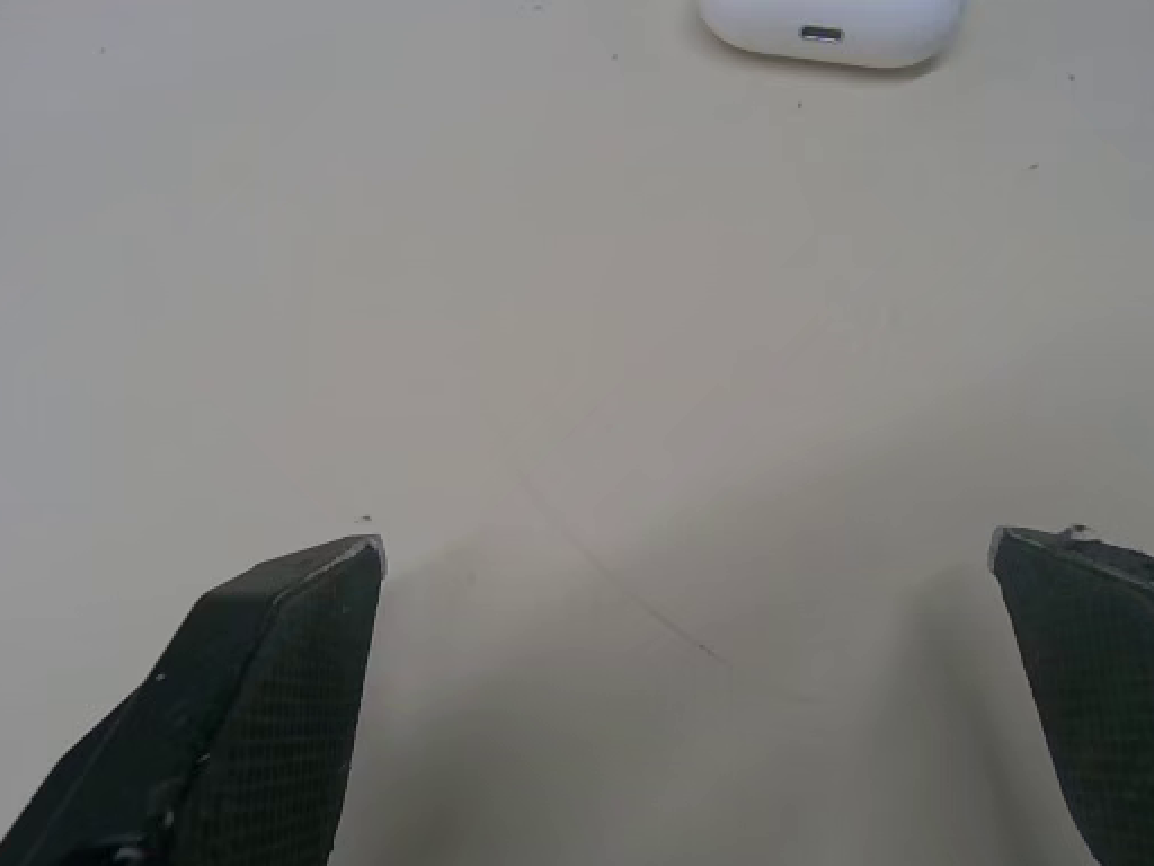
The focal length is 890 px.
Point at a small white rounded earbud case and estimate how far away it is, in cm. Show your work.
Pixel: (832, 3)
Edge pixels: (699, 6), (963, 6)
Apparent size = 963 - 699 = 264 px
Actual size ≈ 4.6 cm
Depth = focal length · actual size / apparent size = 890 · 4.6 / 264 = 15.5 cm
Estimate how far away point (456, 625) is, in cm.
11.3
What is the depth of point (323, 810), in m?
0.079
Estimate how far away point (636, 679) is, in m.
0.109
